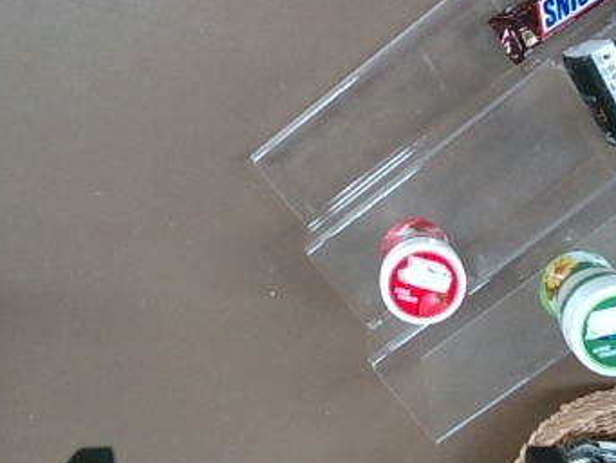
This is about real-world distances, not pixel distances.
The distance separating the spot at (185, 174) and the spot at (188, 8) is roughly 13.5 cm.
The distance separating the spot at (73, 306) and the spot at (130, 199) is roughly 11.0 cm.
The distance separating the spot at (544, 395) and the spot at (342, 226) is roughly 25.0 cm.
The camera sees the spot at (130, 199) at a depth of 61.7 cm.
The distance from the camera to the spot at (188, 8) is 57.6 cm.
Along the camera's viewing axis, the spot at (185, 174) is 60.9 cm out.
